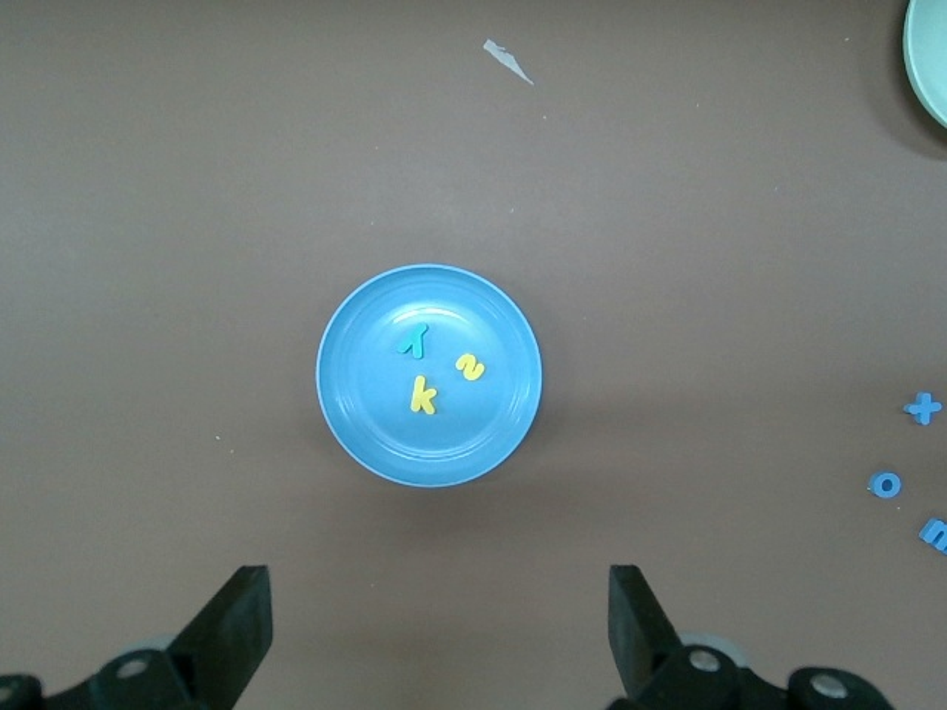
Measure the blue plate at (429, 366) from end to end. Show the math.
Actual size ≈ 19.7 cm
Opposite edges: (315, 375), (540, 375)
Apparent size = 540 − 315 = 225 px
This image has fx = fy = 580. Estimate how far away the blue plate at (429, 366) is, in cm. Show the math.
Distance from the camera = focal length × actual size ÷ apparent size = 580 × 19.7 ÷ 225 = 50.8 cm
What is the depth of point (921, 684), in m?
0.556
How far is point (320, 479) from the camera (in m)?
0.538
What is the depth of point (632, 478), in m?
0.536
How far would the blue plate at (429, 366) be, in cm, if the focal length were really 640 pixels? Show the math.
Distance from the camera = focal length × actual size ÷ apparent size = 640 × 19.7 ÷ 225 = 56.0 cm
